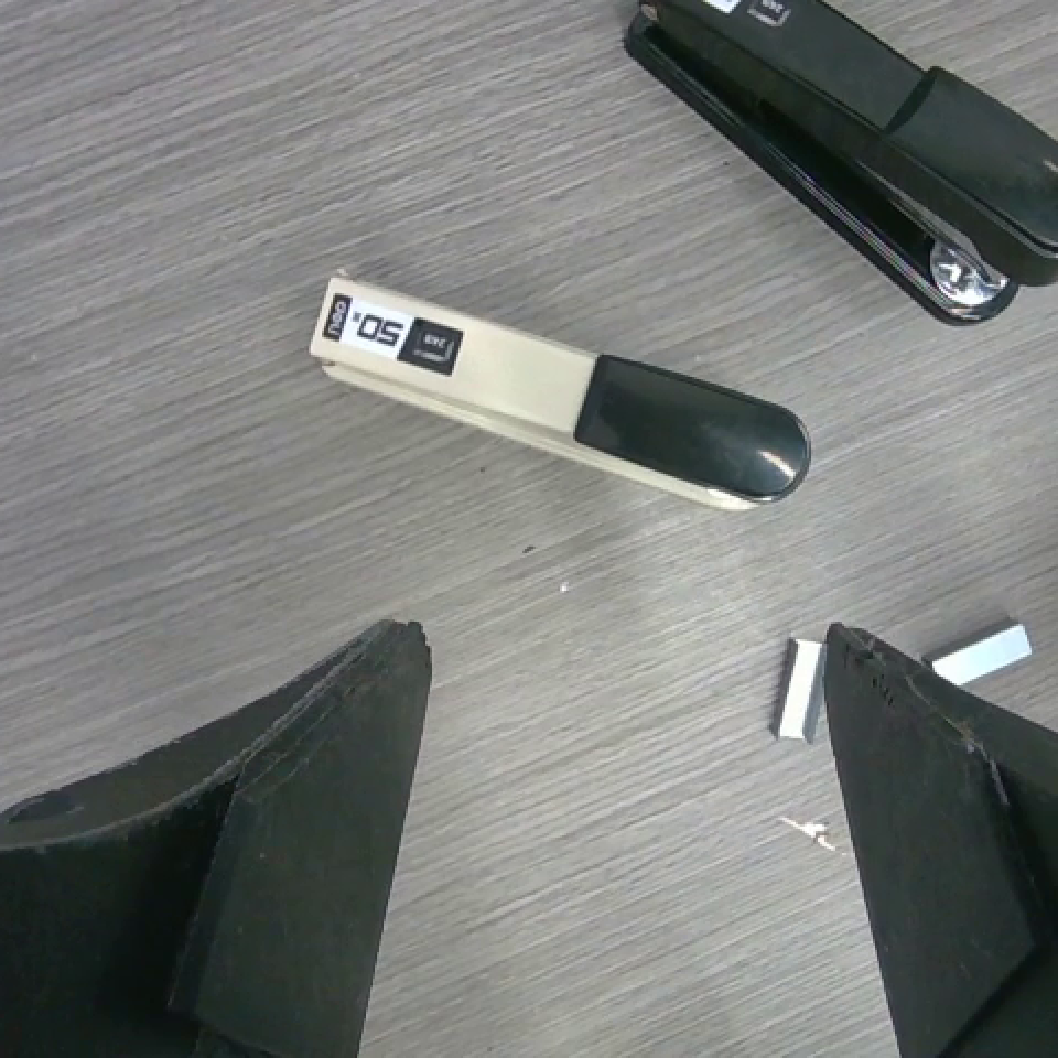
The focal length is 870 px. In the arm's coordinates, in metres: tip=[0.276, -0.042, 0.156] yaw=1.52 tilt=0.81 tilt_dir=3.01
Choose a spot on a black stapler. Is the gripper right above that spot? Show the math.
Black stapler: at (935, 177)
Spot straight below the gripper: (589, 559)
Offset right in the image ≈ 0.090 m
Offset up in the image ≈ 0.108 m
Image right, in the arm's axes = (cos(yaw), sin(yaw)) = (cos(1.52), sin(1.52)) = (0.051, 0.999)
Image up, in the arm's axes = (-sin(yaw), cos(yaw)) = (-0.999, 0.051)
Move = offset right · image right + offset up · image up = 0.090 · (0.051, 0.999) + 0.108 · (-0.999, 0.051) = (-0.103, 0.095) m
Target = tip + move = (0.276, -0.042) + (-0.103, 0.095) = (0.173, 0.053) m
Distance to move = √((-0.103)² + 0.095²) = 0.140 m
Lined up (within 0.02 m)? 0.140 ≥ 0.02, so no
